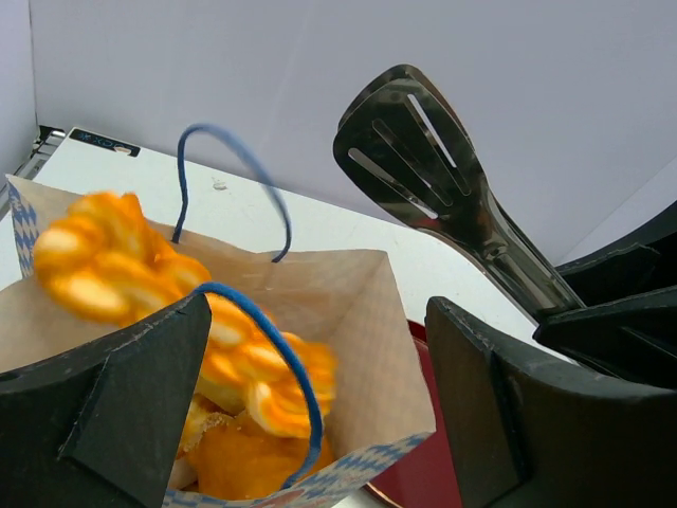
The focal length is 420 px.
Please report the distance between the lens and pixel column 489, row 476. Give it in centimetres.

Roughly 9.1 cm.

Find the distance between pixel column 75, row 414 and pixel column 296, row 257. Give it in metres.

~0.268 m

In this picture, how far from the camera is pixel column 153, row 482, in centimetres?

Estimated at 10.3 cm.

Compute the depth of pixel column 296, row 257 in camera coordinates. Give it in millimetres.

Looks like 337 mm.

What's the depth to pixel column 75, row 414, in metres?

Roughly 0.071 m.

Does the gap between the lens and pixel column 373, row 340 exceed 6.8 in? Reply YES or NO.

YES

